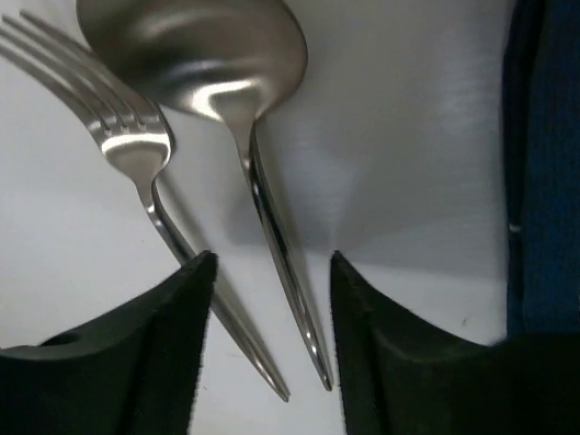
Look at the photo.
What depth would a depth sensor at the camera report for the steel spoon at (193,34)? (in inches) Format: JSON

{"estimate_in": 3.8}

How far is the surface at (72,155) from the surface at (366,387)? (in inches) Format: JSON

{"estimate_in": 4.7}

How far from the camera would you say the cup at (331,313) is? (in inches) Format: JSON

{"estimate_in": null}

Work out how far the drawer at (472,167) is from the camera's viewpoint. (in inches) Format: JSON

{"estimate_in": null}

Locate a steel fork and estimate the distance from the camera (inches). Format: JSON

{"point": [133, 139], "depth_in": 5.1}

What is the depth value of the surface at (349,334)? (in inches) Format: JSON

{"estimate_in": 4.0}

